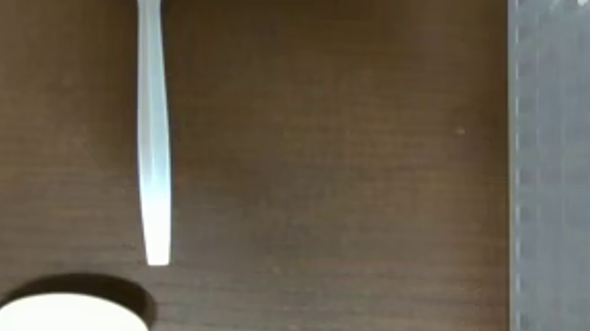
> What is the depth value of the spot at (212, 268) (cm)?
25.2
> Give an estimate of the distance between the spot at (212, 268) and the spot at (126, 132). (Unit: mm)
60
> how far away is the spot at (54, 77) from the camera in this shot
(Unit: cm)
24.9
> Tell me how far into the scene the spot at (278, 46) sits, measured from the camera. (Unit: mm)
258
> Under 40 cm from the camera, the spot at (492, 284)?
yes
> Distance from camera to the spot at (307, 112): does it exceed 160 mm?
yes
